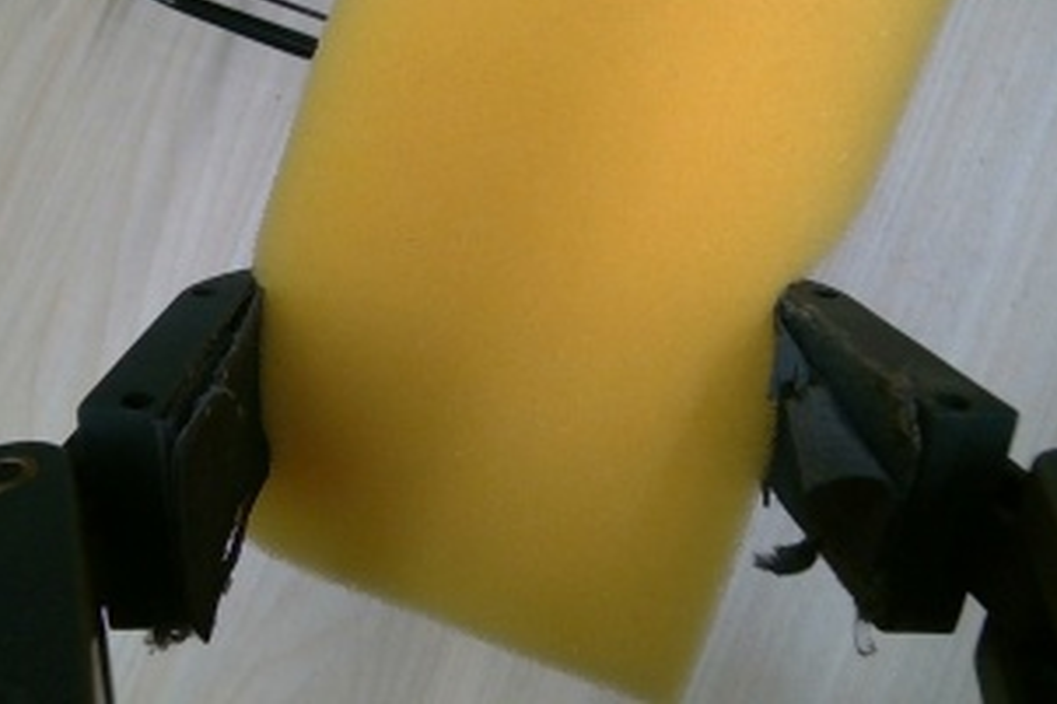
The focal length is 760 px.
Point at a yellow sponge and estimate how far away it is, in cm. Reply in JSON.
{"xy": [628, 36], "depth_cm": 9.1}
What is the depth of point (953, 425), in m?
0.066
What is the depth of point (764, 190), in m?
0.092
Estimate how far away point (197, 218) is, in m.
0.256
